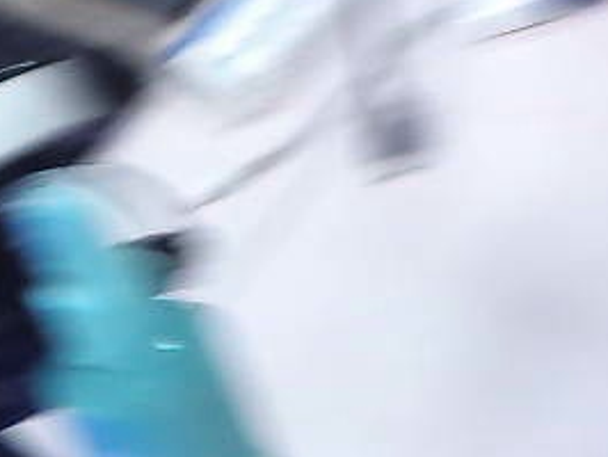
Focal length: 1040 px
The range from the camera to the spot at pixel column 168, row 442 is 10.6in.
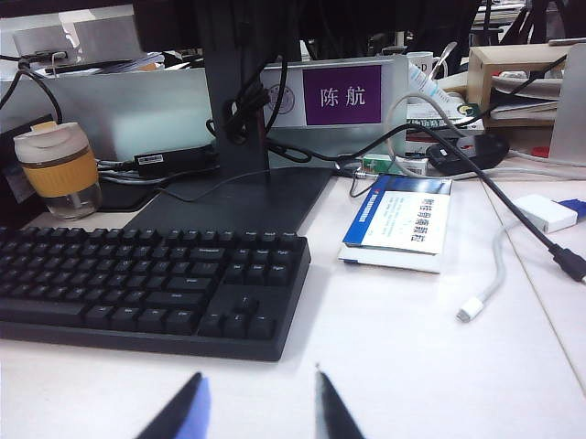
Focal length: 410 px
The range from the camera to the spot at pixel column 368, row 358 is 12.1in.
